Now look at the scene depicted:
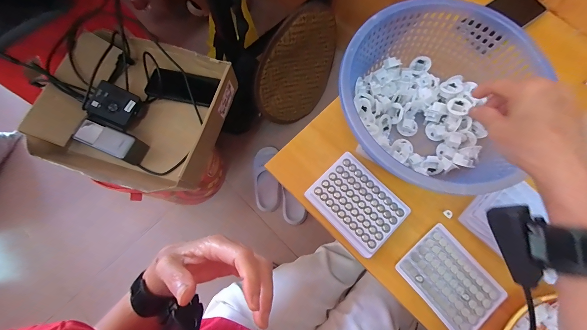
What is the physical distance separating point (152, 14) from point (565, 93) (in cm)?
126.0

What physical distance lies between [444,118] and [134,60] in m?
0.682

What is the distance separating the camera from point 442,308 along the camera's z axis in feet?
1.170

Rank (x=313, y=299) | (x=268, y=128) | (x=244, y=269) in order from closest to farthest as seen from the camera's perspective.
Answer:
(x=244, y=269)
(x=313, y=299)
(x=268, y=128)

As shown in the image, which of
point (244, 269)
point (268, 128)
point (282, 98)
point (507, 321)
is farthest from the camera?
point (268, 128)

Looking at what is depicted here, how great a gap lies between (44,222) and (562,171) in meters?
1.312

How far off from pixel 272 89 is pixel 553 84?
2.095 ft

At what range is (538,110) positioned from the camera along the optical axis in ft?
0.717

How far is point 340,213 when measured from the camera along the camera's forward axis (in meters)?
0.372

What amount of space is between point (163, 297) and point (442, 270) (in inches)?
14.53

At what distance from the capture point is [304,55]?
2.703 feet

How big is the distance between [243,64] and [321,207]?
48.4 centimetres

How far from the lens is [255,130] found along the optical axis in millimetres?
925

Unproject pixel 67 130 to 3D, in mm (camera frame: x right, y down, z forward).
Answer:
(-458, -71, 526)

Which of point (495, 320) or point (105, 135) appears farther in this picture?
point (105, 135)

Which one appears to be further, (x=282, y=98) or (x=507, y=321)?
(x=282, y=98)

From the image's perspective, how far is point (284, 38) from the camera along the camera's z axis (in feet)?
2.233

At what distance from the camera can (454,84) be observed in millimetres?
413

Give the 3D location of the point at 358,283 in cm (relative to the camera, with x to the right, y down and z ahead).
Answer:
(14.5, 26.3, 57.3)

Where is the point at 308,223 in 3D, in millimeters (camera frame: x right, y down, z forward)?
(53, 199, 880)

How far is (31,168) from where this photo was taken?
853 millimetres

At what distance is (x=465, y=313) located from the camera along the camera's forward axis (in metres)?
0.356

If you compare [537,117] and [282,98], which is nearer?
[537,117]
